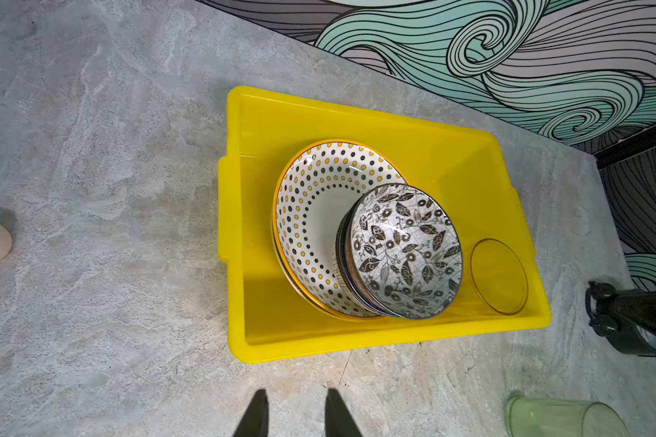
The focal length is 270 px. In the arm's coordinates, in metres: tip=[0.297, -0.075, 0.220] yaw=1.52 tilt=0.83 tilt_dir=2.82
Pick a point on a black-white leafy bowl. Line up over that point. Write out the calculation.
Black-white leafy bowl: at (403, 248)
Going straight down, the gripper lands at: (237, 363)
Error right in the image ≈ 0.161 m
Error up in the image ≈ 0.106 m
Image right, in the arm's axes = (cos(yaw), sin(yaw)) = (cos(1.52), sin(1.52)) = (0.051, 0.999)
Image up, in the arm's axes = (-sin(yaw), cos(yaw)) = (-0.999, 0.051)
Move = error right × image right + error up × image up = 0.161 × (0.051, 0.999) + 0.106 × (-0.999, 0.051) = (-0.098, 0.166) m
New position = tip + move = (0.297, -0.075) + (-0.098, 0.166) = (0.199, 0.091) m
Distance to move = √((-0.098)² + 0.166²) = 0.193 m
Lined up before the move (within 0.02 m)? 0.193 ≥ 0.02, so no
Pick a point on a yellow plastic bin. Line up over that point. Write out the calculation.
Yellow plastic bin: at (332, 116)
Going straight down, the gripper lands at: (237, 363)
Error right in the image ≈ 0.081 m
Error up in the image ≈ 0.242 m
Image right, in the arm's axes = (cos(yaw), sin(yaw)) = (cos(1.52), sin(1.52)) = (0.051, 0.999)
Image up, in the arm's axes = (-sin(yaw), cos(yaw)) = (-0.999, 0.051)
Move = error right × image right + error up × image up = 0.081 × (0.051, 0.999) + 0.242 × (-0.999, 0.051) = (-0.238, 0.093) m
New position = tip + move = (0.297, -0.075) + (-0.238, 0.093) = (0.059, 0.018) m
Distance to move = √((-0.238)² + 0.093²) = 0.256 m
Lined up before the move (within 0.02 m)? 0.256 ≥ 0.02, so no
